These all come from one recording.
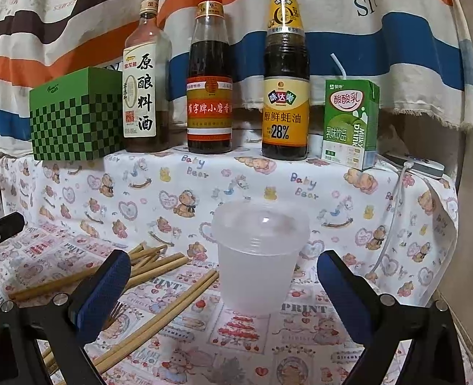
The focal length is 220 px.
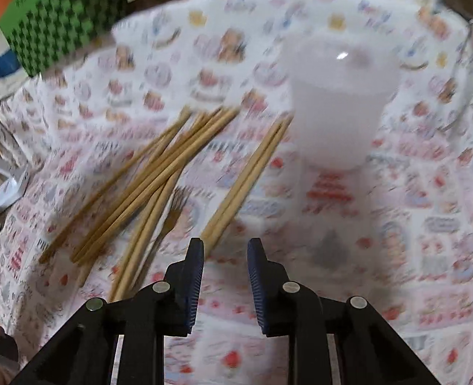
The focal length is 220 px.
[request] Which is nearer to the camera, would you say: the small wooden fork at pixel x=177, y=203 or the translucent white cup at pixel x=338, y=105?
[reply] translucent white cup
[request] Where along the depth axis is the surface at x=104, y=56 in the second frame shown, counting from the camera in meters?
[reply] 0.202
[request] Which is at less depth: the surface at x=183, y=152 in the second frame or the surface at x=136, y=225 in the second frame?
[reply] surface at x=136, y=225 in the second frame
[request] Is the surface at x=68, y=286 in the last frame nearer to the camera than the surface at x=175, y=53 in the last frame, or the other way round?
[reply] surface at x=68, y=286 in the last frame
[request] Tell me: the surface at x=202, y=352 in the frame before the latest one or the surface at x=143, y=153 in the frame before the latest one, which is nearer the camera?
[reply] surface at x=202, y=352 in the frame before the latest one
